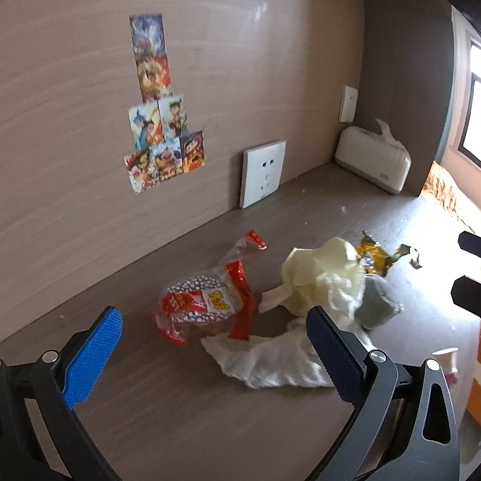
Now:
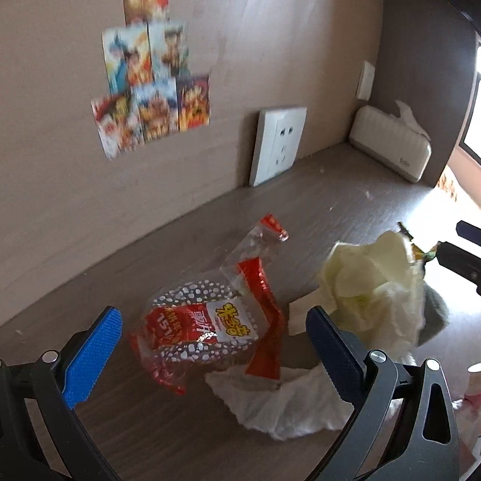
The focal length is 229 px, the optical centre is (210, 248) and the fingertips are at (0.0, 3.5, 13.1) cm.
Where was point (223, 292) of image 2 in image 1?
[214, 283]
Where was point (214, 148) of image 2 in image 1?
[209, 182]
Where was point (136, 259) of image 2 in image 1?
[154, 262]
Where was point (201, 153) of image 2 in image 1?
[200, 186]
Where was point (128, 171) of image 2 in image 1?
[149, 202]
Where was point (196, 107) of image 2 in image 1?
[194, 155]
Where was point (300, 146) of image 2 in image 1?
[282, 172]
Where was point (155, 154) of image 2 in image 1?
[167, 189]
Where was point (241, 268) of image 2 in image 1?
[227, 268]
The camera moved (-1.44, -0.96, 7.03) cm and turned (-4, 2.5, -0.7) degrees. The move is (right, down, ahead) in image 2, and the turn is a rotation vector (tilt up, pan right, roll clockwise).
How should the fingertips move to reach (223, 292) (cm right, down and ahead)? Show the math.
Same point in image 1: (214, 283)
Lens distortion: small
Corrected for the turn = (214, 283) rotated by (4, -2.5, 0.7) degrees = (204, 267)
Parallax in y = 267 − 292 = -25 px
Pixels from centre = 267 − 248 = 19 px
Depth = (focal length × move down − pixels from centre × move ahead) ÷ parallax = (229 × (-0.96) − 19 × 7.03) ÷ (-25) = (-219.84 − 133.57) ÷ (-25) = -353.41 ÷ (-25) = 14.1 cm
Right of the camera = (x − centre x) × depth ÷ focal length = (223 − 210) × 14.1 ÷ 229 = 0.8 cm
Down from the camera = (y − centre y) × depth ÷ focal length = (292 − 248) × 14.1 ÷ 229 = 2.7 cm
From the fingertips = (right, down, depth) − fingertips = (0.8, 2.7, 14.1) − (0.0, 3.5, 13.1) = (0.8, -0.8, 1.0) cm
If I closed now, would that point be between the fingertips? maybe
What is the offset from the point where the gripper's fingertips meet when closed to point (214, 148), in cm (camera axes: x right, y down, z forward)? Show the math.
Same point in image 1: (209, 182)
Lens distortion: too large to triangulate
Estimated depth ≈ 17.8 cm
Right of the camera ≈ 0.3 cm
Down from the camera ≈ -8.3 cm
From the fingertips = (right, down, depth) − fingertips = (0.3, -8.3, 17.8) − (0.0, 3.5, 13.1) = (0.3, -11.8, 4.7) cm
If I closed now, would that point be between the fingertips? no
